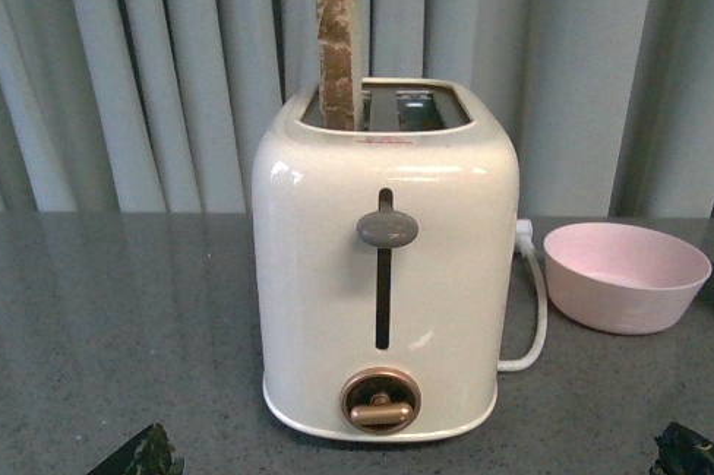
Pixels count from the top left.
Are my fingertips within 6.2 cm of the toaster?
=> No.
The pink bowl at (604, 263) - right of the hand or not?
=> Yes.
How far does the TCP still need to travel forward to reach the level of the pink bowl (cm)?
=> 36.4 cm.
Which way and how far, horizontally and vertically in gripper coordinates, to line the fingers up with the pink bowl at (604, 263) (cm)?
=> Right 20.4 cm; down 14.1 cm.
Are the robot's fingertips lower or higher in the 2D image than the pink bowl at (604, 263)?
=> Lower.
